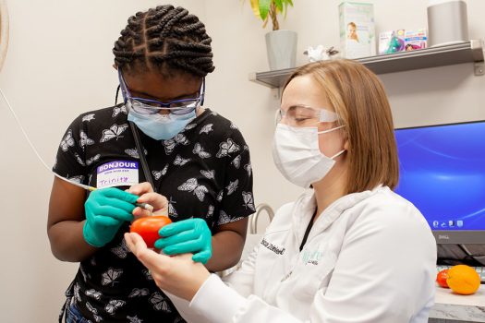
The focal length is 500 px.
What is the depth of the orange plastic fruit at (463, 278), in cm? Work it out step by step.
Edge pixels: (446, 279), (480, 279)
Physical size ≈ 10.8 cm
Apparent size = 480 − 446 = 34 px
Distance from the camera = focal length × physical size / apparent size = 500 × 10.8 / 34 = 158.8 cm
